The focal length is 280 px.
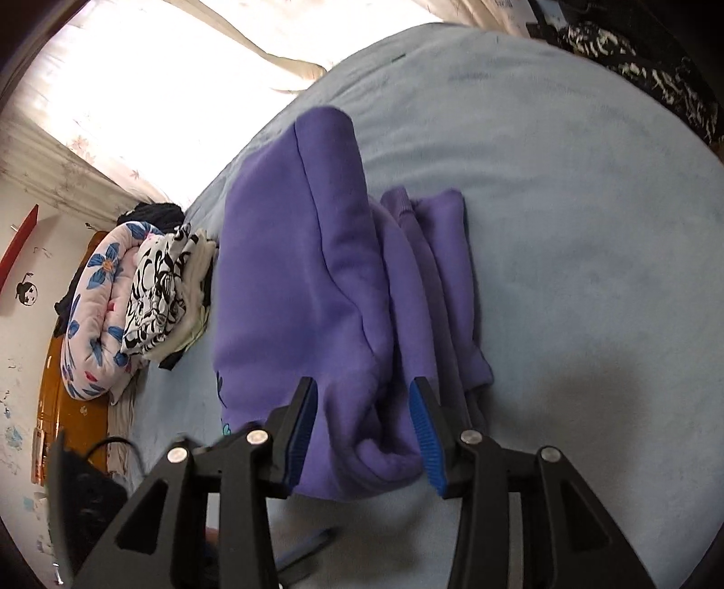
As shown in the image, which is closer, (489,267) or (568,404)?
(568,404)

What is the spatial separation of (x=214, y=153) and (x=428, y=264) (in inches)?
51.40

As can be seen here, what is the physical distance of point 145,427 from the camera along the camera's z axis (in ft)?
2.017

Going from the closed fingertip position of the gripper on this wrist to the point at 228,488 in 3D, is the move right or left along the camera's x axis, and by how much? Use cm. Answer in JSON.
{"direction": "left", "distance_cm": 3.6}

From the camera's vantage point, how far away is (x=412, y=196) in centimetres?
29.4

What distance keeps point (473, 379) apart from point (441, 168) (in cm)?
23.7

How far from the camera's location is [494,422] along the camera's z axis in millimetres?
168

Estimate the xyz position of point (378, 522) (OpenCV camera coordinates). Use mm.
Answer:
(12, 167, 177)

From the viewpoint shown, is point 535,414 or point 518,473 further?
point 535,414

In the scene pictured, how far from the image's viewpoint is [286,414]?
0.093m

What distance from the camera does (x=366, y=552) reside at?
0.169m

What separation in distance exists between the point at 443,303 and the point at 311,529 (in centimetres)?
24.0

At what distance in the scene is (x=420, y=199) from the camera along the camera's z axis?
278 millimetres

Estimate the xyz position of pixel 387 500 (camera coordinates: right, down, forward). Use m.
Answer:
(0.019, 0.147, 0.182)

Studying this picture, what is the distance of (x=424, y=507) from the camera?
0.165 m

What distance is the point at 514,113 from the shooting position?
0.241 meters

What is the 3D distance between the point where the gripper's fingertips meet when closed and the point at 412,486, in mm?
111

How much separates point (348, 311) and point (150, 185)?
1549 mm

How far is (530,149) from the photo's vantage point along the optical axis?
0.714 feet

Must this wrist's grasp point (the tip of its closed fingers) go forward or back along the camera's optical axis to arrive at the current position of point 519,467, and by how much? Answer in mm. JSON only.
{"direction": "back", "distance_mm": 65}

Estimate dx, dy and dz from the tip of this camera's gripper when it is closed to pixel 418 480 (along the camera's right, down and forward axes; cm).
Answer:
(4.0, 8.8, 4.8)

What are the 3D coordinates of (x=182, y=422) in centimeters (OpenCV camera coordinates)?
(-36.6, 21.9, 44.3)

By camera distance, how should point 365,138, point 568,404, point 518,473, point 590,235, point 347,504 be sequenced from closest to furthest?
point 518,473, point 568,404, point 590,235, point 347,504, point 365,138

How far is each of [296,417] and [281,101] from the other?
1256 mm

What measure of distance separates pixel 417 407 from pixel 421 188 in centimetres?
26.4

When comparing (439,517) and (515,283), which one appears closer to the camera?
(439,517)

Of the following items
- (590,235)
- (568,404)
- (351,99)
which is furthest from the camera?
(351,99)
